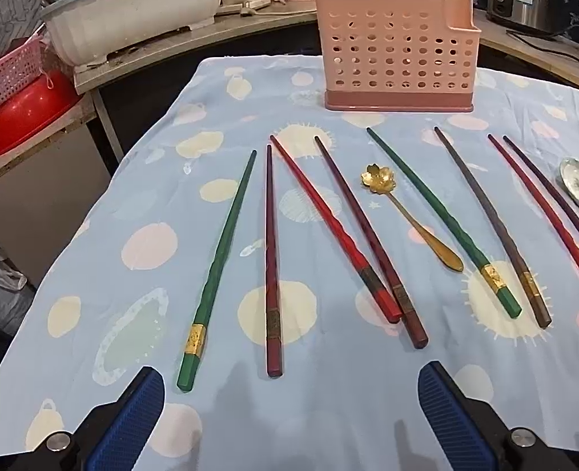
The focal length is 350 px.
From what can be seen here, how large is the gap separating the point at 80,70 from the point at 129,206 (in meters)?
0.55

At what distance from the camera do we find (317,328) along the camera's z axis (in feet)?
0.62

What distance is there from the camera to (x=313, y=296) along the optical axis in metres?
0.20

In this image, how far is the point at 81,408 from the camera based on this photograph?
0.516 ft

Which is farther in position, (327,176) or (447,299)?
(327,176)

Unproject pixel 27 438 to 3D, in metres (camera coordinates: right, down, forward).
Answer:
(-0.161, 0.118, 0.141)

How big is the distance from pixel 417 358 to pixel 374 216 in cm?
11.6

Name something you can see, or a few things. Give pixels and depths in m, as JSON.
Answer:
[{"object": "rack", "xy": [396, 52], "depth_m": 0.334}]

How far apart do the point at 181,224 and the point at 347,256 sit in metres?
0.13

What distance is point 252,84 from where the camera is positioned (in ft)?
1.51

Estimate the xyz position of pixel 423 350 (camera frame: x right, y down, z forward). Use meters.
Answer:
(0.072, 0.060, 0.170)

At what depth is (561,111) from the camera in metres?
0.36

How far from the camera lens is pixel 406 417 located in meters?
0.14

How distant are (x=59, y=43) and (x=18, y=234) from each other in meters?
0.43

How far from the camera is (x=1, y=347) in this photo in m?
0.58

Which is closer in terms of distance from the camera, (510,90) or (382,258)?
(382,258)

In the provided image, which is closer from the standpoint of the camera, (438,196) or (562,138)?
(438,196)

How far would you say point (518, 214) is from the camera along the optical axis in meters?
0.24
